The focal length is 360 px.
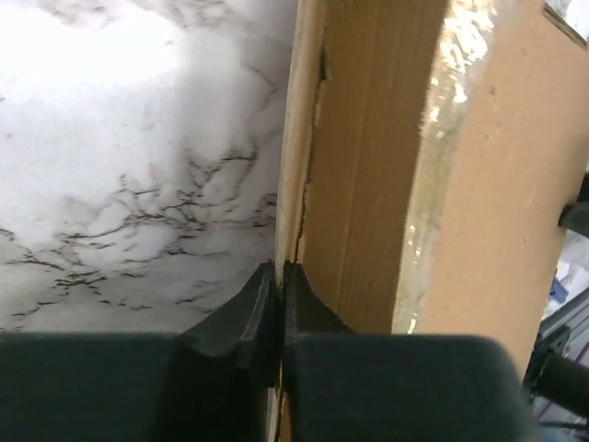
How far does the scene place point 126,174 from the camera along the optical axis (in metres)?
0.126

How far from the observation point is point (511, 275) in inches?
8.01

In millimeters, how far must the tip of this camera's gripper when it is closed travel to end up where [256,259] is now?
22

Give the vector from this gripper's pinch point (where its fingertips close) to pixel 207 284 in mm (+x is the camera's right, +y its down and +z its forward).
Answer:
(-32, 7, 7)

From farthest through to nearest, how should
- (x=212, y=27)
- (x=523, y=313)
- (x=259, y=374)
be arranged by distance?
(x=523, y=313) > (x=212, y=27) > (x=259, y=374)

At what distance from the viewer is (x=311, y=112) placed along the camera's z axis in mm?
139

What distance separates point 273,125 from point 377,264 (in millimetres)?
74

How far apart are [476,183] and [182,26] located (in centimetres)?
13.1

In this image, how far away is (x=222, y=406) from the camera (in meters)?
0.056

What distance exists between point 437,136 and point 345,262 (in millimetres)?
54

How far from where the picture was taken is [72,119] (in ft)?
0.370

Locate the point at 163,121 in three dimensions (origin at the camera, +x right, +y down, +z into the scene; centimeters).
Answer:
(-4.8, -3.7, 12.9)

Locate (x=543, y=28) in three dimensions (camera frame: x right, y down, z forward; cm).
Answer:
(10.7, -8.6, 15.6)

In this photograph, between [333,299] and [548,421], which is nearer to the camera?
[333,299]

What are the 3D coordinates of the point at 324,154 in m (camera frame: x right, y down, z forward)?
(0.010, -0.027, 0.138)

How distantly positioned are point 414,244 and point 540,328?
0.452 metres

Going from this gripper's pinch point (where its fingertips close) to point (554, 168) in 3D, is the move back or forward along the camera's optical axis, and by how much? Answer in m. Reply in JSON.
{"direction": "forward", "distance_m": 0.052}

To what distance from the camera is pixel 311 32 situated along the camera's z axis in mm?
131

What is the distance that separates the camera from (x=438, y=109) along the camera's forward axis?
0.379 ft

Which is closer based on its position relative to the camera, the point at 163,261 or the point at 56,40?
the point at 56,40

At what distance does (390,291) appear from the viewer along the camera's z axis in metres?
0.125

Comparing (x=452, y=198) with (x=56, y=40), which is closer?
(x=56, y=40)

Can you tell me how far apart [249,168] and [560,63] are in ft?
0.528

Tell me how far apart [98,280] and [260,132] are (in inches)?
3.35

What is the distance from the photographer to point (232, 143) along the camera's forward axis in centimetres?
14.6

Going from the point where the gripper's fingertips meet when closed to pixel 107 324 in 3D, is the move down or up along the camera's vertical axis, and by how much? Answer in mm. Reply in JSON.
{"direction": "down", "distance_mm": 18}

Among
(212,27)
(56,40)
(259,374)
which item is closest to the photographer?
(259,374)
